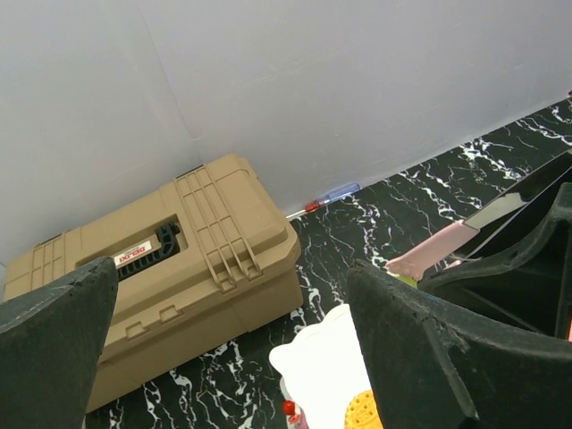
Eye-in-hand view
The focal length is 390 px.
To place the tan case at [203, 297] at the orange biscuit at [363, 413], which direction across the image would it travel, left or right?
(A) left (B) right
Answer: B
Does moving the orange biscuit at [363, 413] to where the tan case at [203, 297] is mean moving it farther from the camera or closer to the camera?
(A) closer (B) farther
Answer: B
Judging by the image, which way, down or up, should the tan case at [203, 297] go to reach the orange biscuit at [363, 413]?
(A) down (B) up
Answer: A
